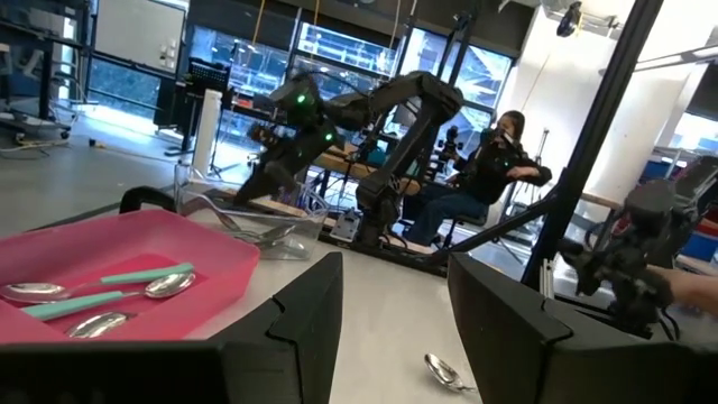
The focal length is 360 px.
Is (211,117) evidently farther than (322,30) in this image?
No

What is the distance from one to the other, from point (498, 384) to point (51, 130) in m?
4.352

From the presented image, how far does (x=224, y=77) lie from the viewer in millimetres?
3677

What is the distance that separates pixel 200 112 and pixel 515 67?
3601 millimetres

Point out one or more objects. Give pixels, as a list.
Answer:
- person (494, 168)

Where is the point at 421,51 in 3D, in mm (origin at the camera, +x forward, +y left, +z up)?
(4302, -695, 1835)

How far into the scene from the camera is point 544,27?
4.095 metres

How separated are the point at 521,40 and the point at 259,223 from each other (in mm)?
4662

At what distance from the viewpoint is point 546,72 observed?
4.136 meters

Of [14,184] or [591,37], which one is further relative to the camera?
[591,37]

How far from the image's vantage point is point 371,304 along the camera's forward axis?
58.5 cm

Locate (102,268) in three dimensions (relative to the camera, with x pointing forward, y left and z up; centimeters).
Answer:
(45.6, 32.9, -8.0)

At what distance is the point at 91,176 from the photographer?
2.794 m

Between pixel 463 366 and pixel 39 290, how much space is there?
506 millimetres

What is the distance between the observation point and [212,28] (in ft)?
13.538

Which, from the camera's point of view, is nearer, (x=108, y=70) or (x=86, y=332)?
(x=86, y=332)

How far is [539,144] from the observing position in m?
4.260

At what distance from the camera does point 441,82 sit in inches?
28.78
